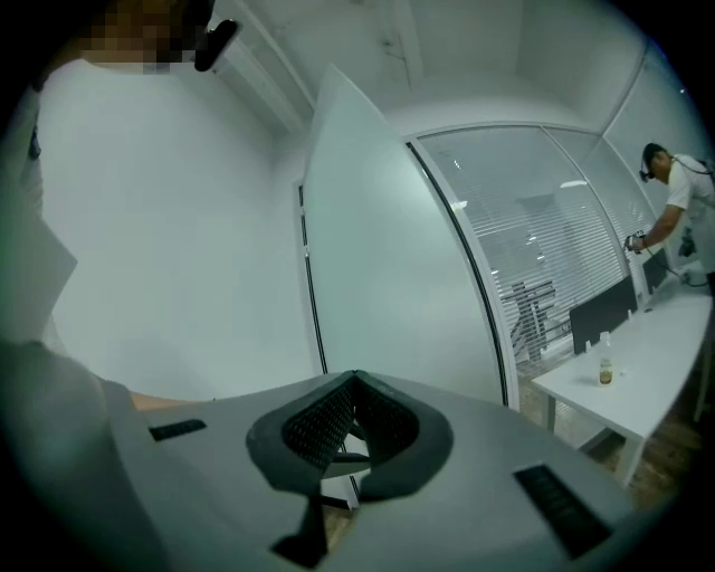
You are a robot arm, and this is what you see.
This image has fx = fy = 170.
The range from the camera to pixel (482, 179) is 78.2 cm.
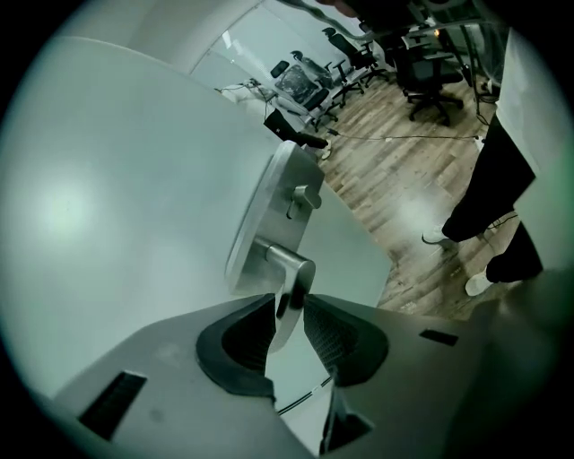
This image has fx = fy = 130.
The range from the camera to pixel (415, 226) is 75.0 cm.
